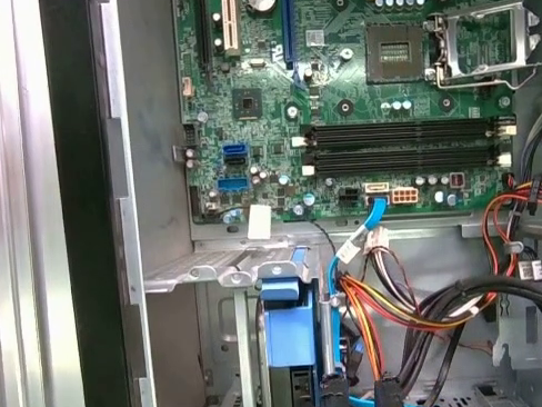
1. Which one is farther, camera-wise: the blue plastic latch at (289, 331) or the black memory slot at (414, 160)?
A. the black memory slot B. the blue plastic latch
A. the black memory slot
